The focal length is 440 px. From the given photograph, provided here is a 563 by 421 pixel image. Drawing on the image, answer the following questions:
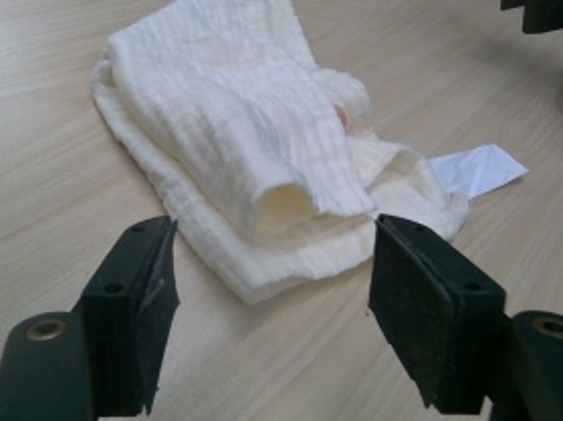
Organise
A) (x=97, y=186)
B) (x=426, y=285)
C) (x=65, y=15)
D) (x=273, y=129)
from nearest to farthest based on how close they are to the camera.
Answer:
1. (x=426, y=285)
2. (x=97, y=186)
3. (x=273, y=129)
4. (x=65, y=15)

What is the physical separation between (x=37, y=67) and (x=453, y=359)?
0.233m

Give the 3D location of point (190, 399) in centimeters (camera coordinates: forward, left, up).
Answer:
(14.5, 3.1, -6.5)

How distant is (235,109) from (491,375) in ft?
0.486

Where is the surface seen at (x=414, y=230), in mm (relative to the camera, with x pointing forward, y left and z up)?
(99, -29, -4)

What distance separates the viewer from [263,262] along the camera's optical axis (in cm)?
18.3

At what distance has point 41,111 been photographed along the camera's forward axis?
200mm

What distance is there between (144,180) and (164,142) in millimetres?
20

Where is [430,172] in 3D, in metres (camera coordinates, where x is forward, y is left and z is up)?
(0.245, -0.079, 0.020)

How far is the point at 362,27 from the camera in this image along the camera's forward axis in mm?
364

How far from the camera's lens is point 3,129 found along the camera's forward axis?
0.609 feet

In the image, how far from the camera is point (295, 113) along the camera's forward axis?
0.739 feet

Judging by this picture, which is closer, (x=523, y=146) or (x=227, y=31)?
(x=227, y=31)

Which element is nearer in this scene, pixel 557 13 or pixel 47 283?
pixel 47 283

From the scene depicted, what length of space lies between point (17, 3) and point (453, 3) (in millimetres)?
403

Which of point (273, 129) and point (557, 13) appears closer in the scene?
point (273, 129)

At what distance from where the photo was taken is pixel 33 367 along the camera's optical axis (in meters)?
0.056

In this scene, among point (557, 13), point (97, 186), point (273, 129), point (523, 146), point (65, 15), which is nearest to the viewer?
point (97, 186)

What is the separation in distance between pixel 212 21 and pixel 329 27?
4.40 inches

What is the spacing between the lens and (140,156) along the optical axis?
7.77 inches

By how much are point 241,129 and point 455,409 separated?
134 millimetres

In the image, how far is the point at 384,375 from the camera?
6.91 inches

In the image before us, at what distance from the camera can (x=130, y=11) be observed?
276mm
